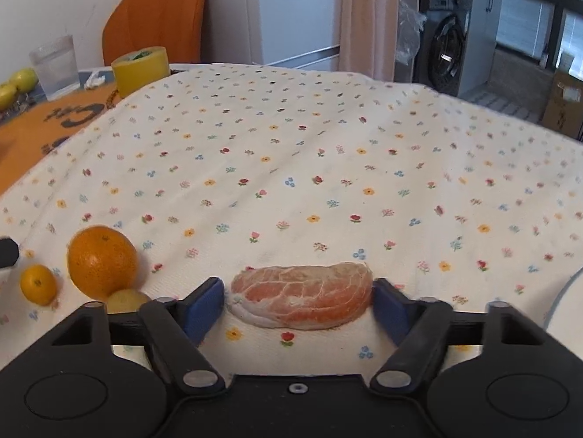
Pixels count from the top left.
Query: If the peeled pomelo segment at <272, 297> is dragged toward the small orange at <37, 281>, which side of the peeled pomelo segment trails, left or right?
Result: right
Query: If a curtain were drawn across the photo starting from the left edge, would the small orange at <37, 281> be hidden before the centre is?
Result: yes
